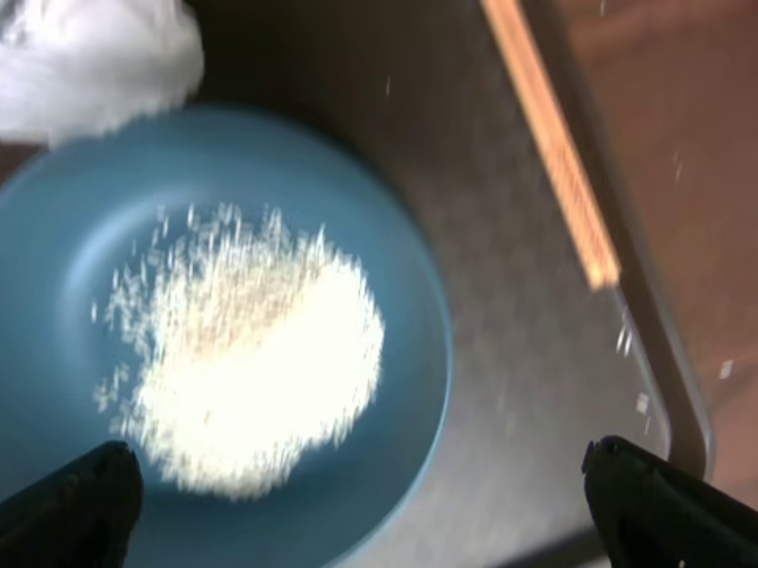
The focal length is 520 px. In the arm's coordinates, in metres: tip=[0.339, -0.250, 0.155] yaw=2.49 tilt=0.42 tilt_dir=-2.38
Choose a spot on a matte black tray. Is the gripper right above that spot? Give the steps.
Matte black tray: at (381, 70)
Where the gripper would land: (333, 341)
Gap right in the image ≈ 0.022 m
Gap up in the image ≈ 0.131 m
Image right, in the arm's axes = (cos(yaw), sin(yaw)) = (cos(2.49), sin(2.49)) = (-0.795, 0.606)
Image up, in the arm's axes = (-sin(yaw), cos(yaw)) = (-0.606, -0.795)
Move = gap right * image right + gap up * image up = 0.022 * (-0.795, 0.606) + 0.131 * (-0.606, -0.795) = (-0.097, -0.091) m
New position = tip + move = (0.339, -0.250) + (-0.097, -0.091) = (0.242, -0.341) m
Distance to move = sqrt((-0.097)^2 + (-0.091)^2) = 0.133 m
Lined up (within 0.02 m)? 0.133 >= 0.02, so no
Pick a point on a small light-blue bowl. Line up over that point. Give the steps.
Small light-blue bowl: at (30, 355)
Where the gripper would land: (333, 341)
Gap right in the image ≈ -0.136 m
Gap up in the image ≈ -0.005 m
Image right, in the arm's axes = (cos(yaw), sin(yaw)) = (cos(2.49), sin(2.49)) = (-0.795, 0.606)
Image up, in the arm's axes = (-sin(yaw), cos(yaw)) = (-0.606, -0.795)
Move = gap right * image right + gap up * image up = -0.136 * (-0.795, 0.606) + (-0.005) * (-0.606, -0.795) = (0.111, -0.078) m
New position = tip + move = (0.339, -0.250) + (0.111, -0.078) = (0.450, -0.328) m
Distance to move = sqrt(0.111^2 + (-0.078)^2) = 0.136 m
Lined up already (within 0.02 m)? 0.136 >= 0.02, so no
